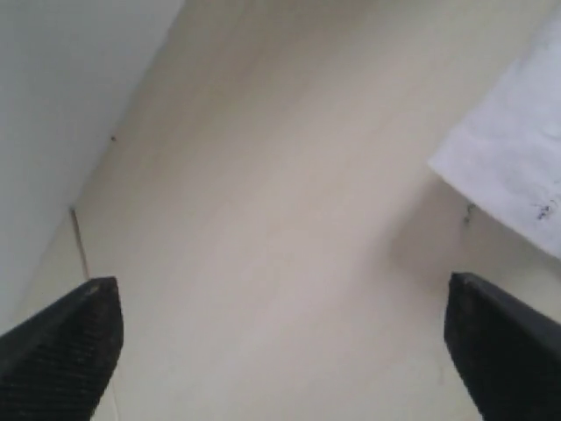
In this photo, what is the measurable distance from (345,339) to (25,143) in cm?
40.2

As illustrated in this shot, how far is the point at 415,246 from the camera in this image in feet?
0.721

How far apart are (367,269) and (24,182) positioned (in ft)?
1.409

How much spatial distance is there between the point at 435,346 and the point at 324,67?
182mm

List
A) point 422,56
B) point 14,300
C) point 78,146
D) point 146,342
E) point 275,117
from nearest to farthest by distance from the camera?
point 422,56
point 275,117
point 146,342
point 78,146
point 14,300

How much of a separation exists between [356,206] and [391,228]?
1.04 inches

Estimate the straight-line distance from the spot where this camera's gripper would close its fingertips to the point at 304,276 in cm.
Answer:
15.0

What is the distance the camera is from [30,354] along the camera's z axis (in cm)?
7.9

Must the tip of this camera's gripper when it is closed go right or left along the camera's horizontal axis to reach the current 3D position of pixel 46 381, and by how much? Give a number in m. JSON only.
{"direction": "left", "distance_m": 0.047}

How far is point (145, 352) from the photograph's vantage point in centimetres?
37.5

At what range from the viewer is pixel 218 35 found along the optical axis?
38.8 cm

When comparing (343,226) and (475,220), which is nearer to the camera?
(475,220)

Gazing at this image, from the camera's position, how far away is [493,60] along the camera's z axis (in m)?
0.210

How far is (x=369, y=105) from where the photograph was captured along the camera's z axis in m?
0.257

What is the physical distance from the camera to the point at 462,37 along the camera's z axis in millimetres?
224

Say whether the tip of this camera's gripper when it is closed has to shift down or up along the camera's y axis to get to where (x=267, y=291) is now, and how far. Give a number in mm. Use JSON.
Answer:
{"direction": "down", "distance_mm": 35}

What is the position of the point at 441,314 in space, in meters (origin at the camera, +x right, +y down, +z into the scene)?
(0.077, 0.058, 0.205)

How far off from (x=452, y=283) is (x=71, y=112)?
0.451 m

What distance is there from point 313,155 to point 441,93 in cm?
8.7

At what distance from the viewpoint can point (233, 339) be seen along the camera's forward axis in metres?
0.301

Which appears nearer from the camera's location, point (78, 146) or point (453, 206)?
point (453, 206)

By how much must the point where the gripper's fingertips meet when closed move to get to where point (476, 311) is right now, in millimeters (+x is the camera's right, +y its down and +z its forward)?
(45, -3, -17)

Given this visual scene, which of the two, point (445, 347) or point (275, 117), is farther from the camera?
point (275, 117)

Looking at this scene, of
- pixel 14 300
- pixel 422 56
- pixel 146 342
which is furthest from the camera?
pixel 14 300

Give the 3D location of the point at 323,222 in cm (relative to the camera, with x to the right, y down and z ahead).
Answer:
(2.8, 1.9, 26.4)

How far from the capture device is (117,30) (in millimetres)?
425

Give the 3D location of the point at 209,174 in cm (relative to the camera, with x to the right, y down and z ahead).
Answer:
(-5.8, -1.3, 35.9)
